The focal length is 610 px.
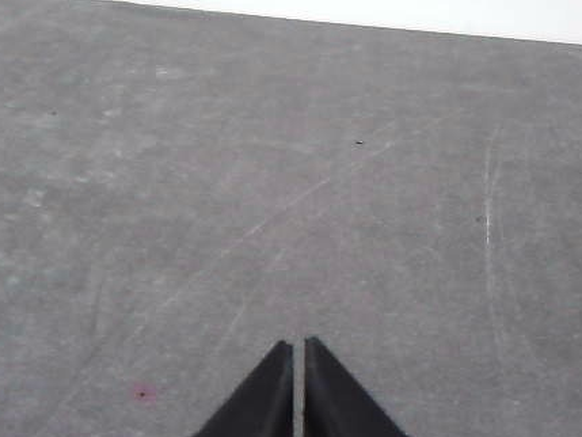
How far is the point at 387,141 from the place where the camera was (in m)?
0.459

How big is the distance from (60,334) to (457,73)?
0.452 m

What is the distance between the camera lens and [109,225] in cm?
34.6

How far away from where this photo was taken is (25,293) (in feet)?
0.972

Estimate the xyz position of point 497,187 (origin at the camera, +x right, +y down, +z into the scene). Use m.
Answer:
(0.139, -0.021, 0.413)

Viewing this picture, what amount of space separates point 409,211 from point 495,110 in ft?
0.640

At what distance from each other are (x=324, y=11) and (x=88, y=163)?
382mm

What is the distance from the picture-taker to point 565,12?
66.4 cm

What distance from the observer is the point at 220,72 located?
0.549m

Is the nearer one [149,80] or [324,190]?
[324,190]

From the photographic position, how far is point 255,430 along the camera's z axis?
0.286ft

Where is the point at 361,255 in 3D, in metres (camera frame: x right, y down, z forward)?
(0.039, 0.021, 0.340)

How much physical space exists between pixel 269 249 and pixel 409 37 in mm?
422

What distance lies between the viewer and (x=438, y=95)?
54.0 cm

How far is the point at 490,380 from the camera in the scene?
0.893 ft

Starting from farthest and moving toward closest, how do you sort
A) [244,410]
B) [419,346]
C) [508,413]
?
[419,346]
[508,413]
[244,410]

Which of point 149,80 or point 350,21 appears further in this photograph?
point 350,21

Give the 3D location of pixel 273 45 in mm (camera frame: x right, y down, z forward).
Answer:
(-18, -175, 619)

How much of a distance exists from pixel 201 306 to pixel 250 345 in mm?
34

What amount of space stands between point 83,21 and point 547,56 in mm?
486

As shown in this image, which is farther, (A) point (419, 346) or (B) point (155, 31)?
(B) point (155, 31)

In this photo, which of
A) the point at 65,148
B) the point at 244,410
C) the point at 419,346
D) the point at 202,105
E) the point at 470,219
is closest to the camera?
the point at 244,410

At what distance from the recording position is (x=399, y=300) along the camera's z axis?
1.023 feet
